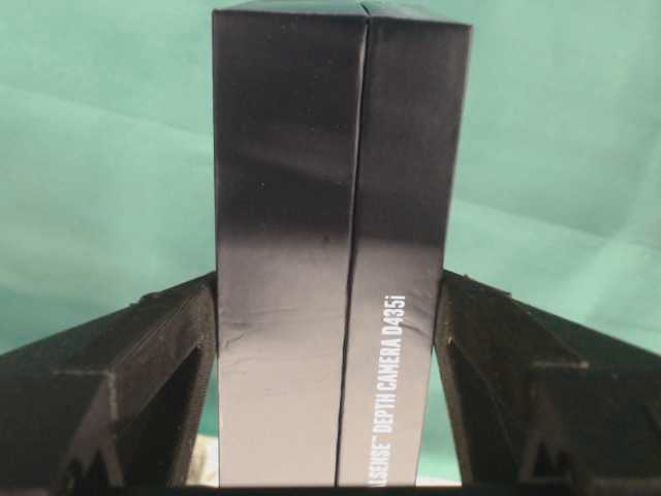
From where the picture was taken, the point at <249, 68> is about 131 mm away.
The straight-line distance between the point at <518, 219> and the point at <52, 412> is 433 mm.
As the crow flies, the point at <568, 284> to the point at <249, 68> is 416 mm.
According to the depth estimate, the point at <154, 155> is 464 mm from the camera.
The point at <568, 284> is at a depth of 495 mm.
